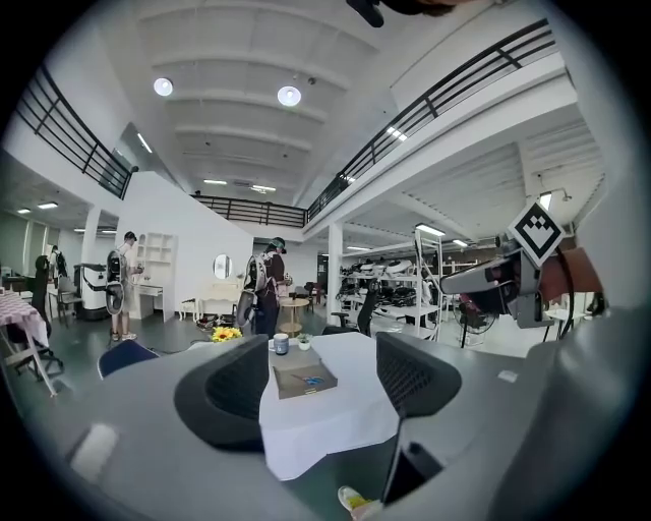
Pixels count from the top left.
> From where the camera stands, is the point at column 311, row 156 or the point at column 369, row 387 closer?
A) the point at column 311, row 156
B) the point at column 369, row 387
B
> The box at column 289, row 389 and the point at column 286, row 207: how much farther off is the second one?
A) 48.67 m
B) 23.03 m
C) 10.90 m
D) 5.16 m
D
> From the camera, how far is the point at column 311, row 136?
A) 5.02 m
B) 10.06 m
A
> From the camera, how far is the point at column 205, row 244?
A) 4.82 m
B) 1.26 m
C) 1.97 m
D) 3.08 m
D
